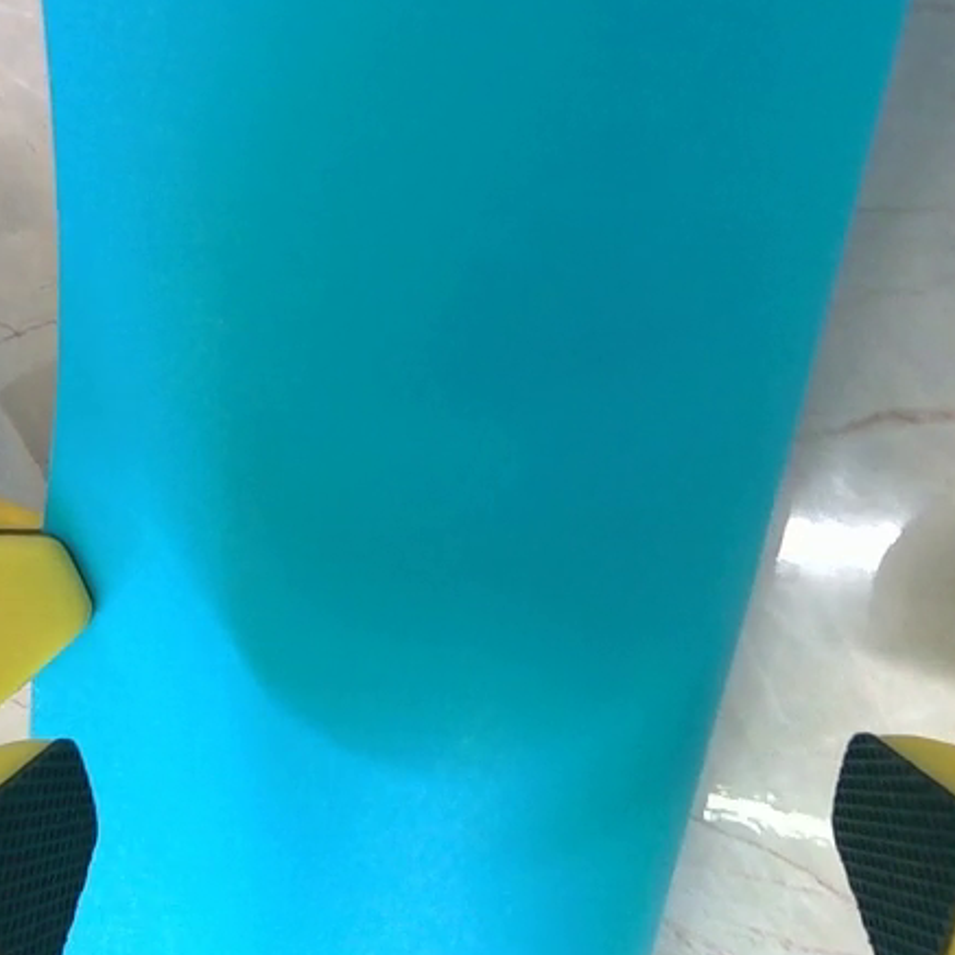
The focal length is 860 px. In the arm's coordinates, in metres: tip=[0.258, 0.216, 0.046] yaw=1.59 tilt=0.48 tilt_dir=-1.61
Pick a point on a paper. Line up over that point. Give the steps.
Paper: pixel (460, 368)
Where the gripper would land: (558, 639)
Gap right in the picture ~ -0.014 m
Gap up in the picture ~ 0.035 m
Picture right, in the arm's axes = (cos(yaw), sin(yaw)) = (cos(1.59), sin(1.59)) = (-0.019, 1.000)
Picture up, in the arm's axes = (-sin(yaw), cos(yaw)) = (-1.000, -0.019)
Move = gap right * picture right + gap up * picture up = -0.014 * (-0.019, 1.000) + 0.035 * (-1.000, -0.019) = (-0.035, -0.015) m
New position = tip + move = (0.258, 0.216) + (-0.035, -0.015) = (0.223, 0.201) m
Distance to move = sqrt((-0.035)**2 + (-0.015)**2) = 0.038 m
Lined up to begin with (within 0.02 m)? 0.038 >= 0.02, so no
